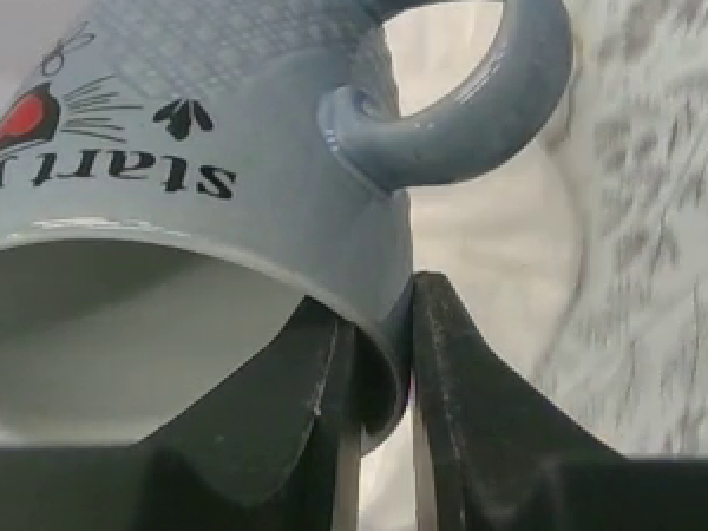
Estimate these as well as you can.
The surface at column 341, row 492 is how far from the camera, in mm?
Estimated at 105 mm.

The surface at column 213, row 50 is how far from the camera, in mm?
Estimated at 124 mm.

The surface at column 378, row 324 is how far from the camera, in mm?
Estimated at 119 mm.

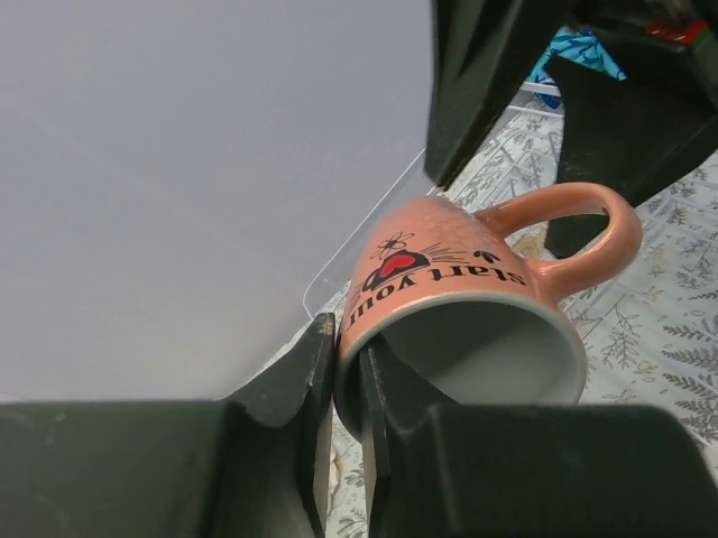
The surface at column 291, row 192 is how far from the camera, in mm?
Estimated at 571 mm.

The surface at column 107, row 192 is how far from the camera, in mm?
Estimated at 505 mm.

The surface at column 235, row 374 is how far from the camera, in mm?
Estimated at 724 mm.

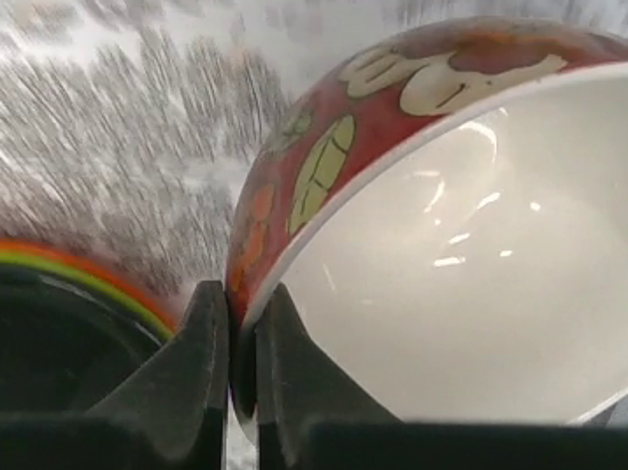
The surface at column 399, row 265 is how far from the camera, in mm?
Estimated at 183 mm.

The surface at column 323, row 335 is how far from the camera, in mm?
Estimated at 174 mm.

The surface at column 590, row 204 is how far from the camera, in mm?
Estimated at 173 mm.

